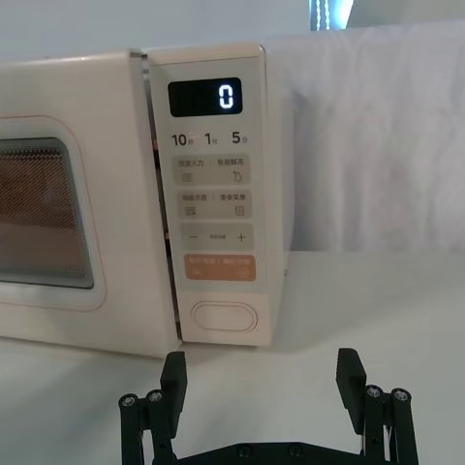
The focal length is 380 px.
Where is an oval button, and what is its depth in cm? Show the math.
Position in the image: (223, 316)
Edge pixels: (191, 315), (256, 317)
Size in pixels = sqrt((256 - 191)**2 + (317 - 315)**2) = 65 px
Physical size ~ 5.7 cm
Distance = focal length * physical size / size in pixels = 380 * 5.7 / 65 = 33.3 cm
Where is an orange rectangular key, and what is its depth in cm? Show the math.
Position in the image: (222, 268)
Edge pixels: (184, 266), (254, 268)
Size in pixels = sqrt((254 - 184)**2 + (268 - 266)**2) = 70 px
Physical size ~ 5.8 cm
Distance = focal length * physical size / size in pixels = 380 * 5.8 / 70 = 31.5 cm
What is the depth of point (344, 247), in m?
0.618
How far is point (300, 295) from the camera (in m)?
0.436
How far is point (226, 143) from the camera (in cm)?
27.3
